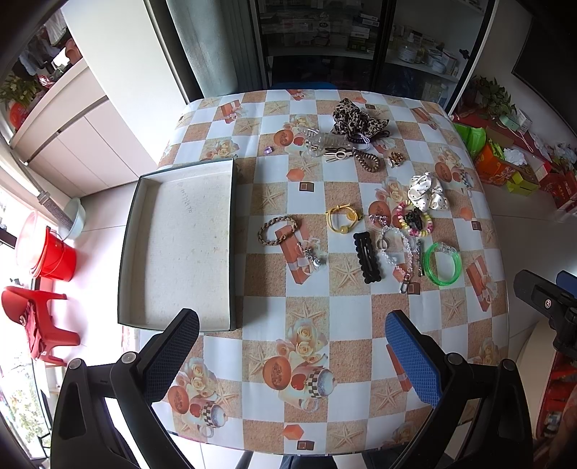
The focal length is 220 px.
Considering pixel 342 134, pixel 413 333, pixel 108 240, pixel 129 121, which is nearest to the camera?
pixel 413 333

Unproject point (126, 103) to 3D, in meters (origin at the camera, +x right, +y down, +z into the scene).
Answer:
(-0.519, -0.449, 0.445)

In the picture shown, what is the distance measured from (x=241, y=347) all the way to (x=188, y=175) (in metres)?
0.327

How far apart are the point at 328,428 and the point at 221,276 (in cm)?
29.0

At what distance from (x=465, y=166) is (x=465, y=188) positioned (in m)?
0.072

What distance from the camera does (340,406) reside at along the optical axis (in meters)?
0.259

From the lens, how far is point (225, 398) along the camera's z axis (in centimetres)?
27.0

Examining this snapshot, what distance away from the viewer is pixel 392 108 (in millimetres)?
448

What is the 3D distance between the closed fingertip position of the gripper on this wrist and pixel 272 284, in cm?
19.9

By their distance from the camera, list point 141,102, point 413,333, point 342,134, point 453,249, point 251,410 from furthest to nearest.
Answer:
point 141,102 > point 342,134 > point 453,249 > point 251,410 > point 413,333

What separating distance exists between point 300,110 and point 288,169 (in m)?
0.185

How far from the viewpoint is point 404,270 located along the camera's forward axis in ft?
1.053

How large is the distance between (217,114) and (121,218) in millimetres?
1016

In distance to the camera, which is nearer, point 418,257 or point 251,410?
point 251,410

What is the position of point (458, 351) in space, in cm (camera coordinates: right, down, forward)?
(28.4, 17.8, 26.6)

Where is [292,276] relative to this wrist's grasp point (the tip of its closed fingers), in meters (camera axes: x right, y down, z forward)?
(0.003, 0.010, 0.198)

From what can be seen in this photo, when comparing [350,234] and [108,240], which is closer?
[350,234]

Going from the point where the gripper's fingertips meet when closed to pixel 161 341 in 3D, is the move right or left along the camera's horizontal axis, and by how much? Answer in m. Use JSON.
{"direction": "left", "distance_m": 0.054}

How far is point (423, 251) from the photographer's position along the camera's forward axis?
329 millimetres

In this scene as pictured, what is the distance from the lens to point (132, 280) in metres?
0.324

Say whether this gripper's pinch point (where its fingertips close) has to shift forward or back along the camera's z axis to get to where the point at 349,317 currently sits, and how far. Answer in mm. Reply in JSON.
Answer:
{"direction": "forward", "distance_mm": 174}

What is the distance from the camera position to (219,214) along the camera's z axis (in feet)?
1.194

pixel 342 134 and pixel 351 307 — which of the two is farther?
pixel 342 134

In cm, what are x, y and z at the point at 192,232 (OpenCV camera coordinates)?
(-16.9, -2.3, 35.3)

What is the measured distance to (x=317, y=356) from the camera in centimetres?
28.8

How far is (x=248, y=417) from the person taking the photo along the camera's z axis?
259mm

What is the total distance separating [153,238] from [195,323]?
1.068 ft
